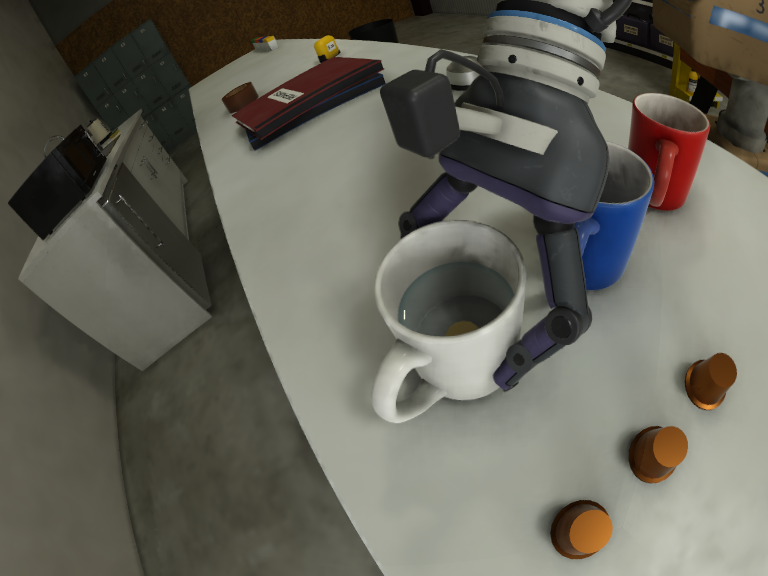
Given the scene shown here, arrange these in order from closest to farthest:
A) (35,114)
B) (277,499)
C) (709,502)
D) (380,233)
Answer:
(709,502) < (380,233) < (277,499) < (35,114)

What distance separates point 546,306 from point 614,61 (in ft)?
11.665

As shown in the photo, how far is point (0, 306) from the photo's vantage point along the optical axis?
1.011 meters

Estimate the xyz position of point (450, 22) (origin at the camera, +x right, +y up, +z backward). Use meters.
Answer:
(0.969, 3.869, -4.082)

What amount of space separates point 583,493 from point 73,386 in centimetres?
216.4

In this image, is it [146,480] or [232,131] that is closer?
[232,131]

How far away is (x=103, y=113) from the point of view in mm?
3210

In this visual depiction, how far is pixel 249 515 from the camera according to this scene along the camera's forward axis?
1.068 metres

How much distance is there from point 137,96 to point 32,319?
11.953 feet

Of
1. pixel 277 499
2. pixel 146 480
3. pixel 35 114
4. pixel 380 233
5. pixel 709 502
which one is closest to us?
pixel 709 502

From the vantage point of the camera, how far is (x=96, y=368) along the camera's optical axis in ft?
5.243

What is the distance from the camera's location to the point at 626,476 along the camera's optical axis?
0.552 feet

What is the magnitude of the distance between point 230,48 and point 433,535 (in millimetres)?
5743

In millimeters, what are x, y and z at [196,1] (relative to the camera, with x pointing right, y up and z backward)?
(-2598, 3970, -3265)

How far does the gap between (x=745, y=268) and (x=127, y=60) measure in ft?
17.650

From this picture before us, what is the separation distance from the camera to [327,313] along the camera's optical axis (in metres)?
0.321

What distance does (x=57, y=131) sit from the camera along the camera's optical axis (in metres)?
2.172

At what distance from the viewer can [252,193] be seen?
0.505 meters

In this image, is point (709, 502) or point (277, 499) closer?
point (709, 502)

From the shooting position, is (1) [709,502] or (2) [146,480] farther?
(2) [146,480]

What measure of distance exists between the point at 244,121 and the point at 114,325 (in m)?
1.458

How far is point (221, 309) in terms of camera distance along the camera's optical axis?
5.785ft

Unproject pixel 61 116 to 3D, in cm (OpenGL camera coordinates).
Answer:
(-343.5, 182.7, -232.2)
